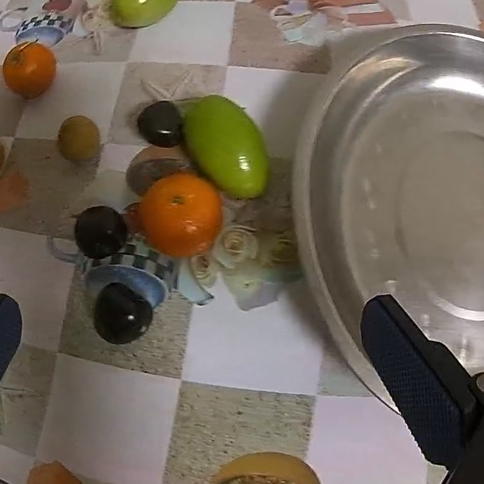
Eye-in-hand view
Going by the image alone, is the green mango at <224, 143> on the right or the left of the steel plate at <455, 185>? left
Would you say the green mango is wider than 2 cm? yes
